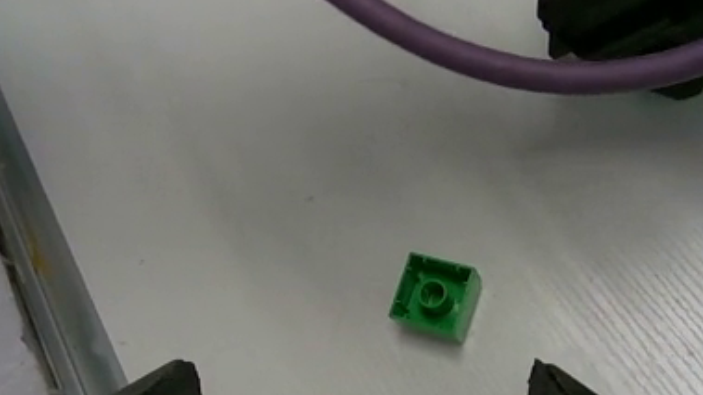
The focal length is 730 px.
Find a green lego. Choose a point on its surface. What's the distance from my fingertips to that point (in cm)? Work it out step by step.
Where the fingertips would meet: at (362, 381), depth ~ 14.9 cm
Green lego: at (436, 297), depth ~ 33.6 cm
Forward = object depth - fingertip depth = 33.6 - 14.9 = 18.7 cm
Right of the fingertips ~ 2.6 cm
Down from the fingertips ~ -1.8 cm
Straight-line distance = sqrt(forward**2 + right**2 + down**2) = sqrt(18.7**2 + 2.6**2 + (-1.8)**2) = 19.0 cm
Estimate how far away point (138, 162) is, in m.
0.421
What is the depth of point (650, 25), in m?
0.251
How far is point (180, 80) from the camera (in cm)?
42.8
